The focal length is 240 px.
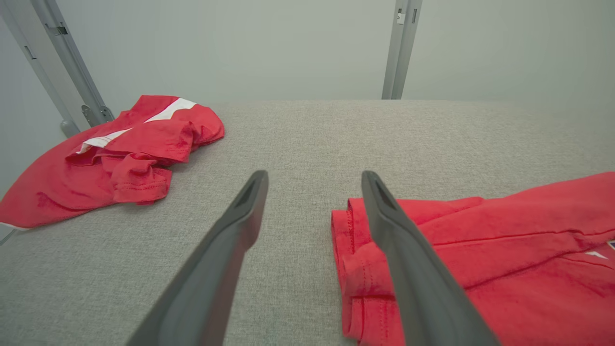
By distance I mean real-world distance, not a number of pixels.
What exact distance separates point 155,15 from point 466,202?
2.821 feet

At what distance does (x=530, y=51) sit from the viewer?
0.67m

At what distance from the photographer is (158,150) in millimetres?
273

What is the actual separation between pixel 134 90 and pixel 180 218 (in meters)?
0.79

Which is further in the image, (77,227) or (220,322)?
(77,227)

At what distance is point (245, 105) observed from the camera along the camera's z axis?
0.45 m

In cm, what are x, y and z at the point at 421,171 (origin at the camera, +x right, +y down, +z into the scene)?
(13.0, 0.7, 26.4)

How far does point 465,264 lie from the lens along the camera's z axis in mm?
163

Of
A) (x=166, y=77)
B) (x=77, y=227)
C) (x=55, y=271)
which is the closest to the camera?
(x=55, y=271)

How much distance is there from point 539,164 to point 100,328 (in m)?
0.46

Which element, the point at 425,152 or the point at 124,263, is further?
the point at 425,152

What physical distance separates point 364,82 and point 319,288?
0.69 m

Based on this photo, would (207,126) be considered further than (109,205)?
Yes

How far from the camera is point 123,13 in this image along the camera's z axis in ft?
2.12

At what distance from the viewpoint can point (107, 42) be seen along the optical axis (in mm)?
693

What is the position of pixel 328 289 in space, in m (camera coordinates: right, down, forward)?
(0.017, 0.094, 0.176)

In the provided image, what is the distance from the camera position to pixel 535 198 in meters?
0.20

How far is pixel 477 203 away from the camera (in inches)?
8.05

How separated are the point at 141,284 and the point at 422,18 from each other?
0.82 meters

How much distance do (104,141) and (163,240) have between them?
0.500 feet

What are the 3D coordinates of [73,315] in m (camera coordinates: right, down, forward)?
(-0.176, 0.114, 0.165)

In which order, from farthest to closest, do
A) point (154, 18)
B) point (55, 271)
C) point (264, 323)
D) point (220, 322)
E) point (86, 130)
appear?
point (154, 18), point (86, 130), point (55, 271), point (264, 323), point (220, 322)

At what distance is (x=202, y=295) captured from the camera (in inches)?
2.28
